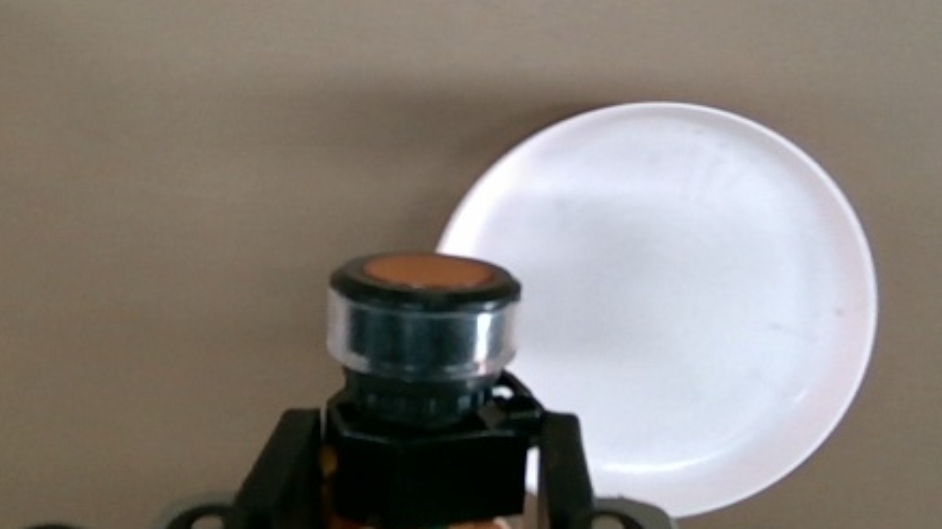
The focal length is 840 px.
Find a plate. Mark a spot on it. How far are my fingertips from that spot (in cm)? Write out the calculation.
Where the fingertips would meet: at (434, 461), depth ≈ 16.4 cm
Plate: at (687, 252), depth ≈ 35.4 cm
Ahead = object depth - fingertip depth = 35.4 - 16.4 = 19.0 cm
Right of the fingertips ≈ 9.5 cm
Down from the fingertips ≈ -2.0 cm
Total distance = √(ahead² + right² + down²) = √(19.0² + 9.5² + (-2.0)²) = 21.3 cm
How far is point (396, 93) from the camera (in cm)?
35.0
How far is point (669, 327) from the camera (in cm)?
36.2
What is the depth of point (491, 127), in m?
0.351
